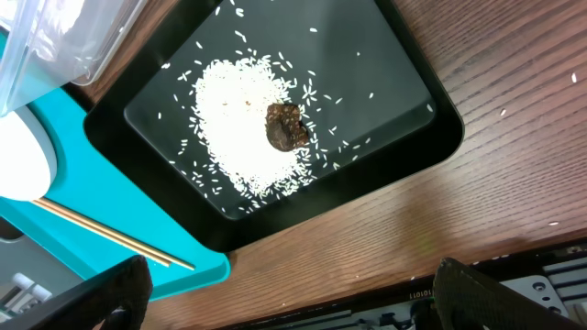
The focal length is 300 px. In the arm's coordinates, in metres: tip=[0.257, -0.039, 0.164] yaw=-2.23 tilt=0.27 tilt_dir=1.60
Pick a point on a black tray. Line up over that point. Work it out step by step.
Black tray: at (416, 137)
Where the gripper would land: (338, 87)
Gap right in the picture ≈ 0.066 m
Gap up in the picture ≈ -0.035 m
Picture right, in the arm's axes = (cos(yaw), sin(yaw)) = (cos(-2.23), sin(-2.23)) = (-0.612, -0.790)
Picture up, in the arm's axes = (-sin(yaw), cos(yaw)) = (0.790, -0.612)
Move = gap right · picture right + gap up · picture up = 0.066 · (-0.612, -0.790) + (-0.035) · (0.790, -0.612) = (-0.068, -0.031) m
Goal = tip + move = (0.257, -0.039) + (-0.068, -0.031) = (0.189, -0.070) m
Length of the move = √((-0.068)² + (-0.031)²) = 0.075 m
Lined up to begin with (within 0.02 m)? 0.075 ≥ 0.02, so no
